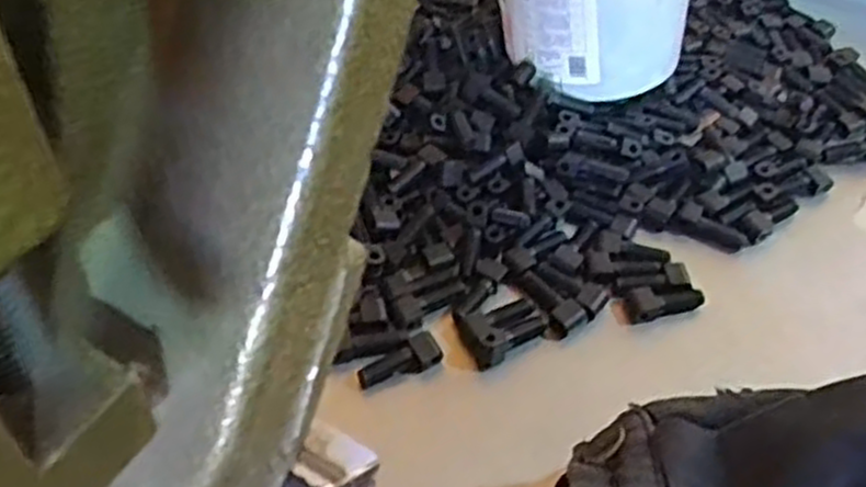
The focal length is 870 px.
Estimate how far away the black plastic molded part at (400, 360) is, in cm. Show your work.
Endpoints: (359, 384), (437, 343)
Physical span ≈ 3.8 cm
Span in the image = sqrt((437 - 359)^2 + (384 - 343)^2) = 88 px
Distance = focal length * physical span / span in the image = 870 * 3.8 / 88 = 37.6 cm
